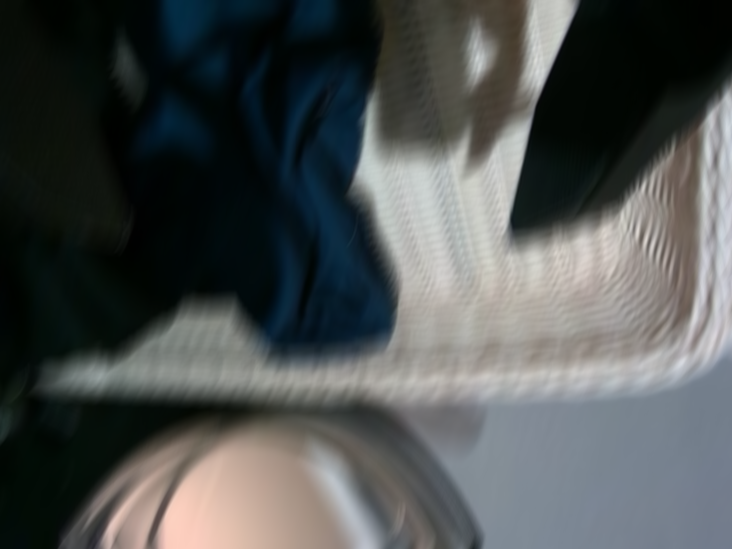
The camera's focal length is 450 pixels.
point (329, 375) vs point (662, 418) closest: point (329, 375)
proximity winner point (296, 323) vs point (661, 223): point (661, 223)
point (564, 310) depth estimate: 7.6 inches
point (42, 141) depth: 3.1 inches
